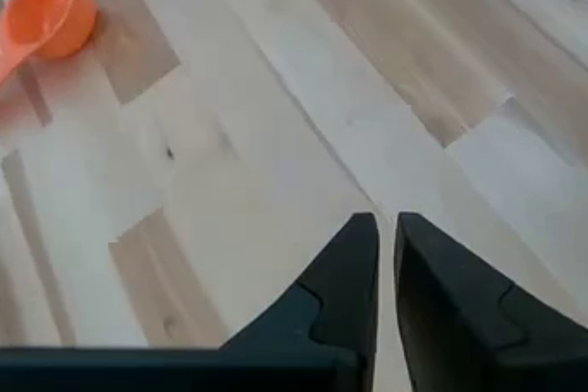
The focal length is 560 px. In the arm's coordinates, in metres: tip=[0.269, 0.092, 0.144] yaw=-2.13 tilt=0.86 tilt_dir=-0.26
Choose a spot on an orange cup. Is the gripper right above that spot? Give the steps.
Orange cup: pixel (28, 35)
Spot straight below the gripper: (476, 330)
Error right in the image ≈ -0.257 m
Error up in the image ≈ 0.185 m
Image right, in the arm's axes = (cos(yaw), sin(yaw)) = (cos(-2.13), sin(-2.13)) = (-0.531, -0.848)
Image up, in the arm's axes = (-sin(yaw), cos(yaw)) = (0.848, -0.531)
Move = error right × image right + error up × image up = -0.257 × (-0.531, -0.848) + 0.185 × (0.848, -0.531) = (0.293, 0.120) m
New position = tip + move = (0.269, 0.092) + (0.293, 0.120) = (0.562, 0.212) m
Length of the move = √(0.293² + 0.120²) = 0.317 m
Lined up (within 0.02 m)? 0.317 ≥ 0.02, so no
